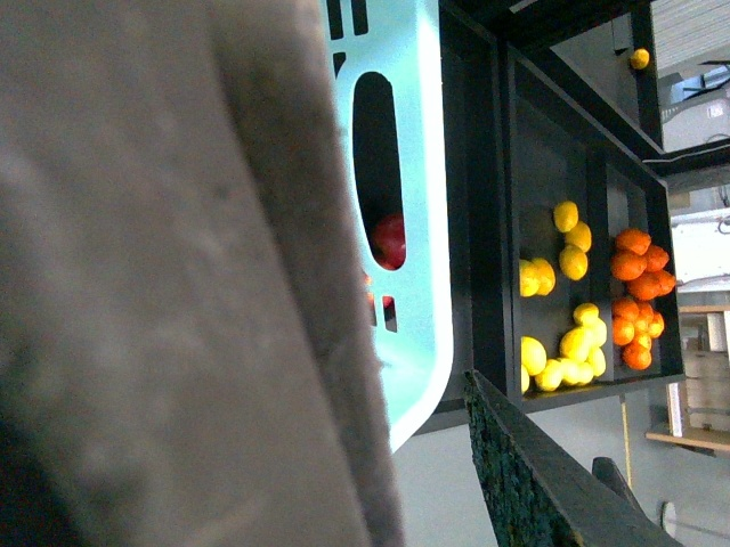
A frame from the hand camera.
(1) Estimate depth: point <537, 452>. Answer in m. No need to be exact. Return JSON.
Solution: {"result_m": 0.07}
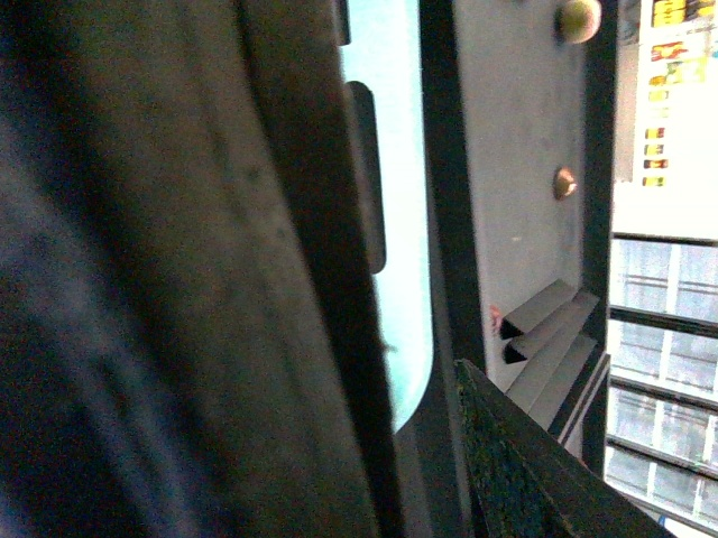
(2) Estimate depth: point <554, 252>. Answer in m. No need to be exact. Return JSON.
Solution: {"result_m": 1.03}
